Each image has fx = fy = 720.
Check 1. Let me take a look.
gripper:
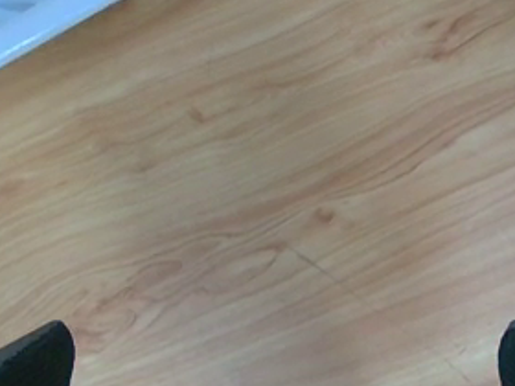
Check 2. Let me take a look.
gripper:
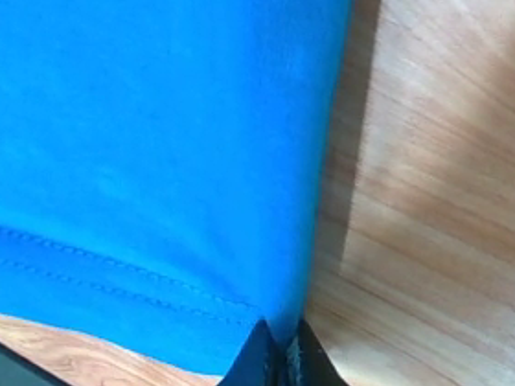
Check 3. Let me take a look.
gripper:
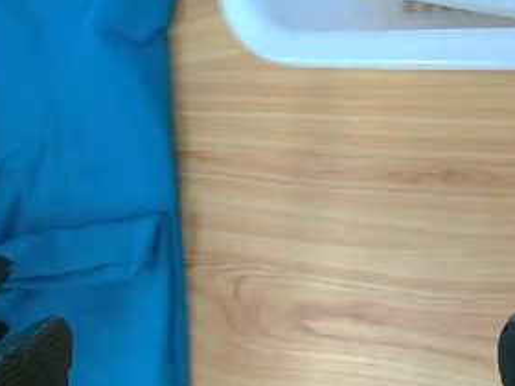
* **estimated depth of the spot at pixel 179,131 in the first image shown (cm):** 37.4
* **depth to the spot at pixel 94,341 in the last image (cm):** 42.3
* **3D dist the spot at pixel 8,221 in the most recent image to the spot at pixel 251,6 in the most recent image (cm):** 25.9
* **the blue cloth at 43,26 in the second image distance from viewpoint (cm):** 12.4
